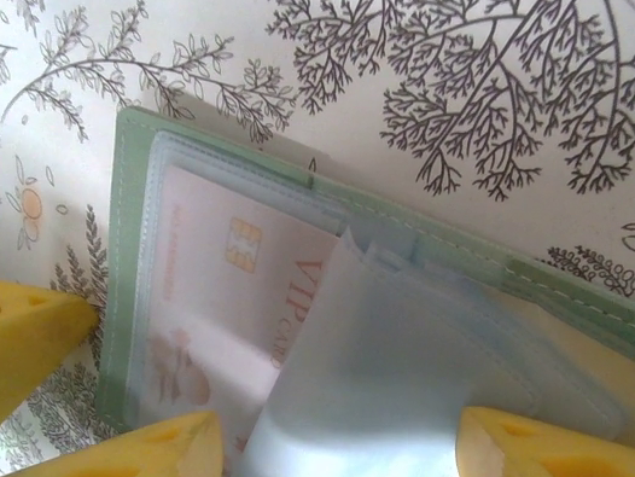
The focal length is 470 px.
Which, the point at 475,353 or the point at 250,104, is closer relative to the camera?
the point at 475,353

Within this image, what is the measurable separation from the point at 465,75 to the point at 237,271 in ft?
0.213

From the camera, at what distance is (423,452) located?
0.096m

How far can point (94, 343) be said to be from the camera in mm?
169

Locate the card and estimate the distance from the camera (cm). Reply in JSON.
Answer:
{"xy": [216, 312], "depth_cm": 11.8}

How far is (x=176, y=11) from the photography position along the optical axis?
4.76 inches

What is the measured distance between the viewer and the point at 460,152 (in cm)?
8.8

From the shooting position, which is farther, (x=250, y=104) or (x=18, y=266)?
(x=18, y=266)

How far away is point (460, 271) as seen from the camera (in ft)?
0.291

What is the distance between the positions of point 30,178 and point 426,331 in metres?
0.155

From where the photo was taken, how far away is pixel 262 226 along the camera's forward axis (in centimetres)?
10.5

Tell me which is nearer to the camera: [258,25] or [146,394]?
[258,25]

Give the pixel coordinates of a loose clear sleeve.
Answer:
(379,409)

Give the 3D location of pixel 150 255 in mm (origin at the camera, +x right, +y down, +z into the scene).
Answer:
(-45, 5, 128)

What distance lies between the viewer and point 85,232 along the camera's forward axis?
0.160m

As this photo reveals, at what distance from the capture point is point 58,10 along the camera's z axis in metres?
0.147

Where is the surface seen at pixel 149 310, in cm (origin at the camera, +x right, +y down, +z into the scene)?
(-4.7, 2.0, 13.3)

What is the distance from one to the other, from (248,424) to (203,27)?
10.0 centimetres
